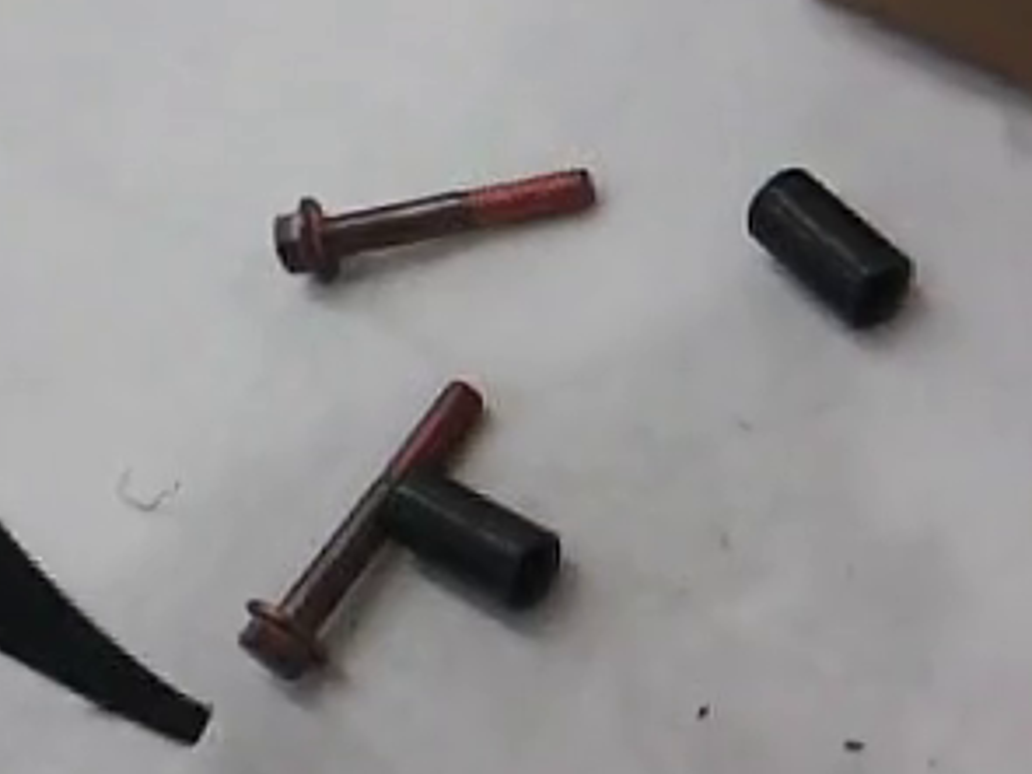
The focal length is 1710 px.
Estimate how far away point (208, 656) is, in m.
0.37
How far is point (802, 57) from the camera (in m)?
0.39
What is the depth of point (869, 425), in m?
0.34
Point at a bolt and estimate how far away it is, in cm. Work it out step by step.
Position in the image: (316, 236)
Opposite edges: (274, 245), (590, 207)
Apparent size = sqrt((590 - 274)**2 + (245 - 207)**2) = 318 px
Physical size ~ 7.4 cm
Depth = focal length * physical size / apparent size = 1710 * 7.4 / 318 = 39.8 cm
